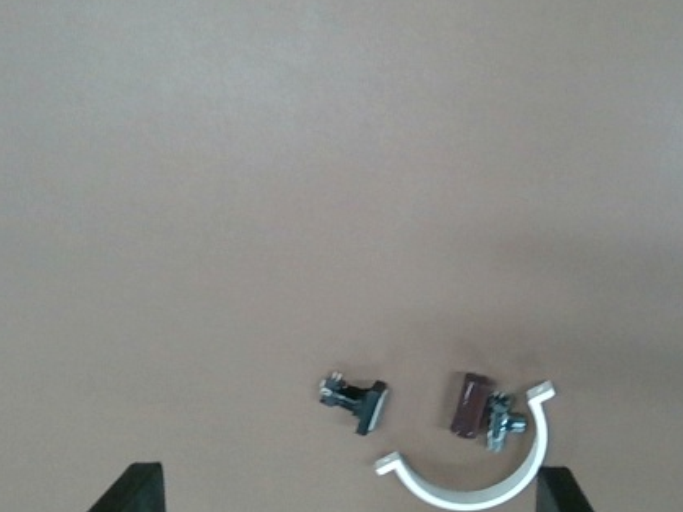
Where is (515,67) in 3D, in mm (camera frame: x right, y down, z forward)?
(164, -177, 585)

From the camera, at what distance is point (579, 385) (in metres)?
0.628

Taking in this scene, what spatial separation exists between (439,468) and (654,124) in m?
0.409

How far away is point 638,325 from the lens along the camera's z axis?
61.0cm

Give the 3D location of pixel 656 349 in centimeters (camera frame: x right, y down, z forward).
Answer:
(31.7, 9.5, 61.2)

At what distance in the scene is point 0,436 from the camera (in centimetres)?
72.0

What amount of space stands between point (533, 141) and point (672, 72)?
14.1 cm

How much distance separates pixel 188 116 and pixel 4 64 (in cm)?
19.0

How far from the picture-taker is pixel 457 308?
63.1 cm

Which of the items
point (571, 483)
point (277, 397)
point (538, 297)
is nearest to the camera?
point (571, 483)

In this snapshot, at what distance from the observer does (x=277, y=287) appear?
25.66 inches

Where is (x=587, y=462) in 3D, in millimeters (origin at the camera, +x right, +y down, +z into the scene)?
(258, 216, 640)

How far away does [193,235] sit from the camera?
2.143 ft

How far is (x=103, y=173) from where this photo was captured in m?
0.654

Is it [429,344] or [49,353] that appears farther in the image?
[49,353]

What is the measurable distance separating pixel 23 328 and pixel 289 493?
1.094ft

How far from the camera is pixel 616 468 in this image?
2.092 feet

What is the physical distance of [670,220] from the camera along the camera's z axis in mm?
590

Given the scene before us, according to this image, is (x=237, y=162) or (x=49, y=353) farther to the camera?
(x=49, y=353)

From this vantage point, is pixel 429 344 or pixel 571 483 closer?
pixel 571 483

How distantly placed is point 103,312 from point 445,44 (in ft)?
1.447

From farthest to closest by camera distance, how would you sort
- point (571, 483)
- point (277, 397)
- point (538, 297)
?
point (277, 397) > point (538, 297) > point (571, 483)

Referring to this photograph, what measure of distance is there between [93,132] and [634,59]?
1.733ft
